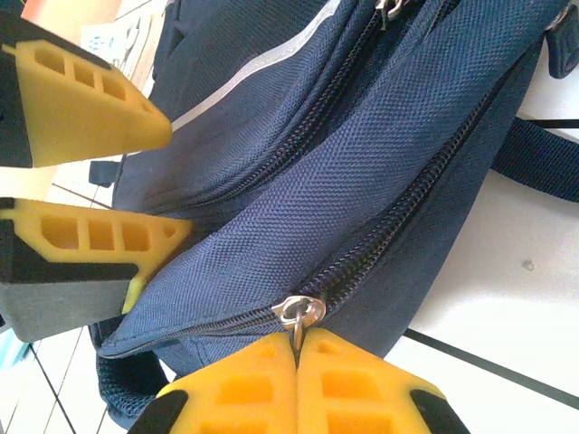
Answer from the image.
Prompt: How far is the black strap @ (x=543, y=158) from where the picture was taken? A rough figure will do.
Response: That's 14 cm.

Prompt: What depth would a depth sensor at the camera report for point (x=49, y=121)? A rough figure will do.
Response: Somewhere near 14 cm.

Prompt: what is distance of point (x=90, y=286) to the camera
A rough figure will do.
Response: 10 cm or so.

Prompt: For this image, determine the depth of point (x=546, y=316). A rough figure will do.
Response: It's roughly 13 cm from the lens.

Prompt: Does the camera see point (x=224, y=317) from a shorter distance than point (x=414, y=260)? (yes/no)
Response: Yes.

